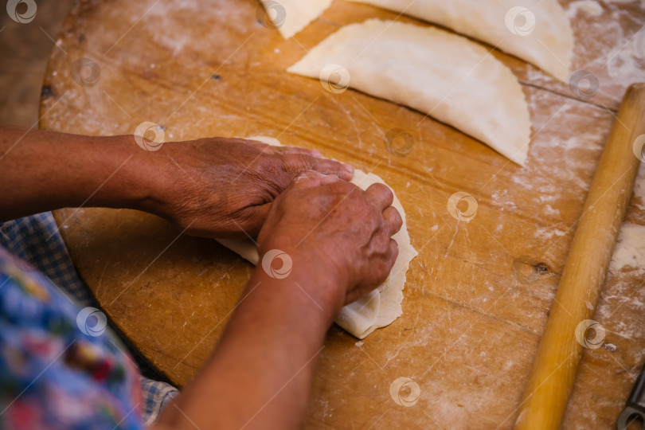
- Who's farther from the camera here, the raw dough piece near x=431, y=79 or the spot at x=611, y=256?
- the raw dough piece near x=431, y=79
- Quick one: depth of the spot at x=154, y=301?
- 40.8 cm
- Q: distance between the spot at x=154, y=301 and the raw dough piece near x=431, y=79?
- 26.6 cm
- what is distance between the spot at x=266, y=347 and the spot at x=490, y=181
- 22.7 cm
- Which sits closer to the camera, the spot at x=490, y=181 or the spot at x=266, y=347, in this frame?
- the spot at x=266, y=347
